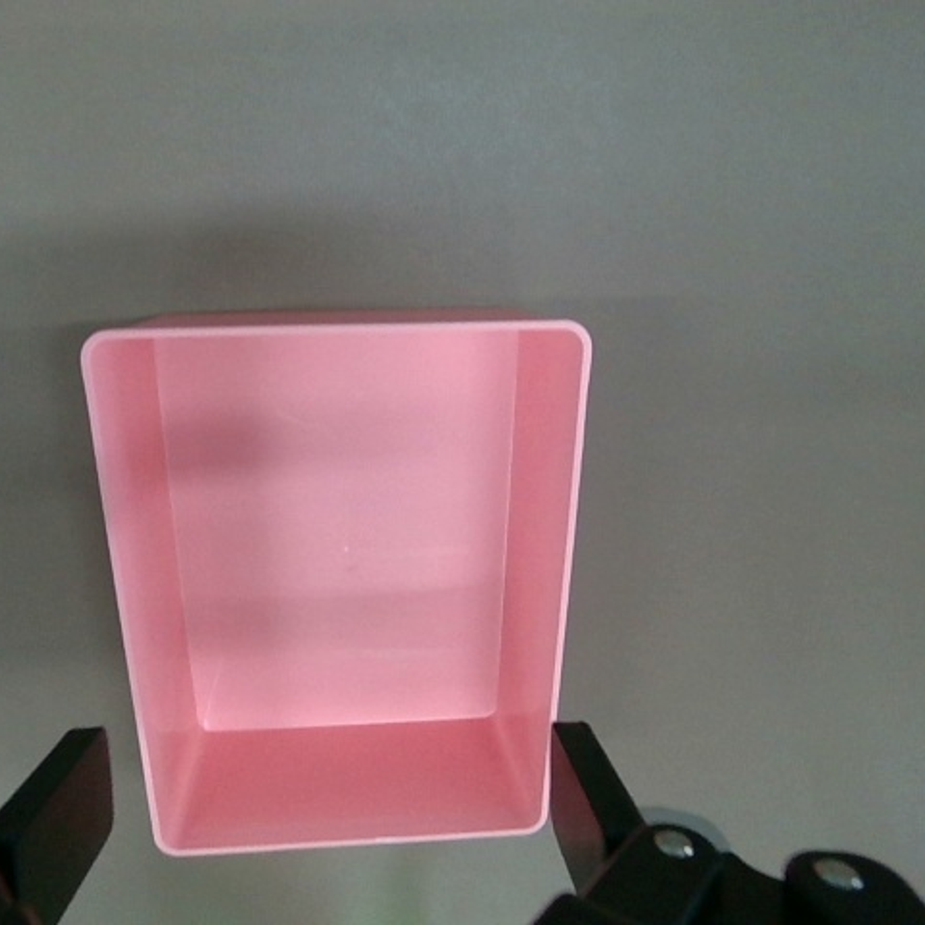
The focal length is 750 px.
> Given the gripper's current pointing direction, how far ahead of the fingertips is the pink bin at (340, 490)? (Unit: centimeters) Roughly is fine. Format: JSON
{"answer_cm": 32}
